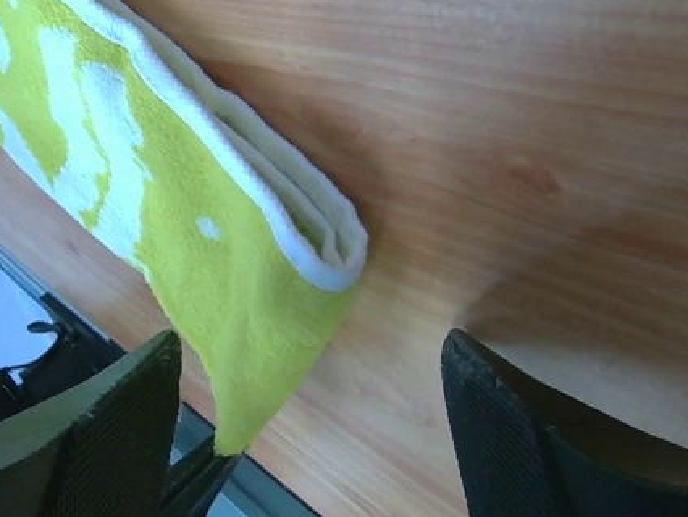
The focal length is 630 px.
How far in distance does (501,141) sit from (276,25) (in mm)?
56

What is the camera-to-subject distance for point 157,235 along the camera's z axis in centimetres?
21.8

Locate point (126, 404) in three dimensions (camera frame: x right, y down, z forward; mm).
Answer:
(-37, 25, 105)

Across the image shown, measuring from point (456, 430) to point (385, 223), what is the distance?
1.92 inches

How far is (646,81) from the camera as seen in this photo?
3.33 inches

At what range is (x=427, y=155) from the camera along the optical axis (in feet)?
0.402

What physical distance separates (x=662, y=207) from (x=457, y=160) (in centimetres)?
3.7

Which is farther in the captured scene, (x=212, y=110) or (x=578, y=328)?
(x=212, y=110)

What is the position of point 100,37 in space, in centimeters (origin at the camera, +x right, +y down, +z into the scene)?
(-6.4, -5.8, 16.2)

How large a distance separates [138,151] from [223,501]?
422 millimetres

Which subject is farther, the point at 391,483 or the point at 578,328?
the point at 391,483

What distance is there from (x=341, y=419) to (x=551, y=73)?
0.572ft

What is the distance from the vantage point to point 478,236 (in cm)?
12.6

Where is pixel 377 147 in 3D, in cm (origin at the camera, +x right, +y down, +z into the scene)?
(0.7, -2.3, 13.2)

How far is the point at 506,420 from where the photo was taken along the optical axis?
0.103 metres

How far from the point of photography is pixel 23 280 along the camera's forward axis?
2.257ft

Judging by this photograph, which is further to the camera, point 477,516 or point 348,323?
point 348,323

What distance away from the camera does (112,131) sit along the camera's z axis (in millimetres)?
191

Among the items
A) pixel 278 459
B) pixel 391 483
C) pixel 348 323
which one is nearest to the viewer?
pixel 348 323

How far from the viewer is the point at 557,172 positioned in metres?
0.103

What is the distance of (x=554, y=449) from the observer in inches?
3.24

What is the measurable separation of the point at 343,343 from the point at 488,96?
11.2cm

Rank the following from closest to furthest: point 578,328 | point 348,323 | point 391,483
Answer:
point 578,328, point 348,323, point 391,483
